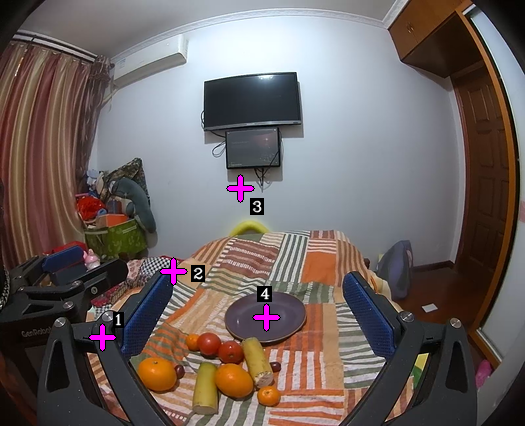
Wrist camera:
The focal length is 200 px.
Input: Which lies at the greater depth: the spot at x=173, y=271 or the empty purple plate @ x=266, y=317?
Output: spot at x=173, y=271
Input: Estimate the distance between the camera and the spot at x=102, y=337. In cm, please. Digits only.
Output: 5.1
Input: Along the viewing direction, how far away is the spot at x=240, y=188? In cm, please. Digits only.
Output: 154.2
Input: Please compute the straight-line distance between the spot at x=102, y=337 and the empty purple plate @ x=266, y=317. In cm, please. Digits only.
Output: 45.0
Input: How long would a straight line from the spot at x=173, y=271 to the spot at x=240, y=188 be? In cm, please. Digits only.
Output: 102.2
